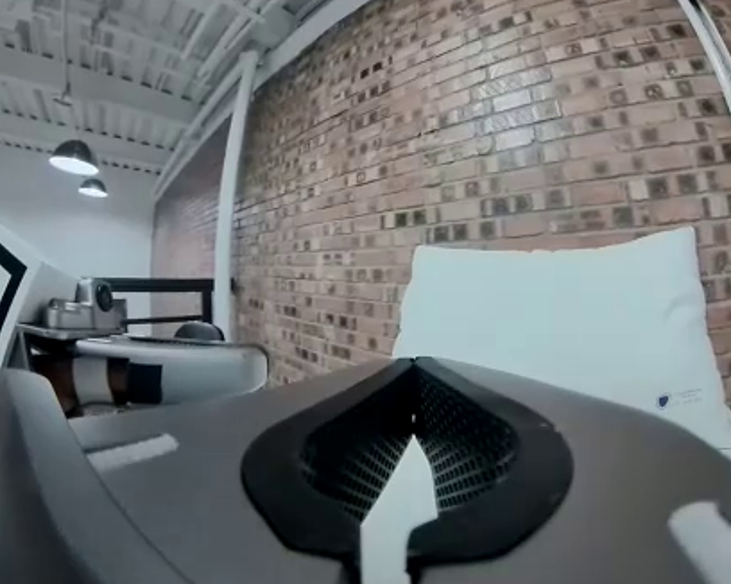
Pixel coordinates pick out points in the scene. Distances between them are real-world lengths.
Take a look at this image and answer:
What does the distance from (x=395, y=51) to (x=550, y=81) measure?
0.657 m

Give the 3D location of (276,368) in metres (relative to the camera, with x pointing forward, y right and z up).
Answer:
(1.467, -0.470, -0.410)

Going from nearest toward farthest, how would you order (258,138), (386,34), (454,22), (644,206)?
(644,206) → (454,22) → (386,34) → (258,138)

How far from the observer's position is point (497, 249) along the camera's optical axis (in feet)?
2.118

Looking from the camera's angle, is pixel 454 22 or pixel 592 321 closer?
pixel 592 321

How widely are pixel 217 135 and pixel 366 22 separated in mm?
2020

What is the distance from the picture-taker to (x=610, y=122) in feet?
1.292

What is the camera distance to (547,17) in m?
0.410

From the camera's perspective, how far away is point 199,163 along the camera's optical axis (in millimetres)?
2625

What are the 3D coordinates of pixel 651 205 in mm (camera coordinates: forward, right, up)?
(374, 623, 155)

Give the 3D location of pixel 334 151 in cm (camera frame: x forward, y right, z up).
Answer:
(106.0, -15.1, 59.2)

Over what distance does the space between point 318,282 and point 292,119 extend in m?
0.919

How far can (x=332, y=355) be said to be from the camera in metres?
1.137

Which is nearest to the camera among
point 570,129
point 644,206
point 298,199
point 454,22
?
point 644,206

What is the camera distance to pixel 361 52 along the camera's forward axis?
3.026 ft

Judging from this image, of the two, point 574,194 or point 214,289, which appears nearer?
point 574,194

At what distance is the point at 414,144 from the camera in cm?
78.5

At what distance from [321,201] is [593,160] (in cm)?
100.4

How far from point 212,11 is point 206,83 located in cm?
95.5

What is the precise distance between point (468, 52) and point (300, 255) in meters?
1.070

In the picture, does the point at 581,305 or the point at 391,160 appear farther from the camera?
the point at 391,160

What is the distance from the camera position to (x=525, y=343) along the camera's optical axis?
0.470m

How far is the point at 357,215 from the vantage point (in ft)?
3.222
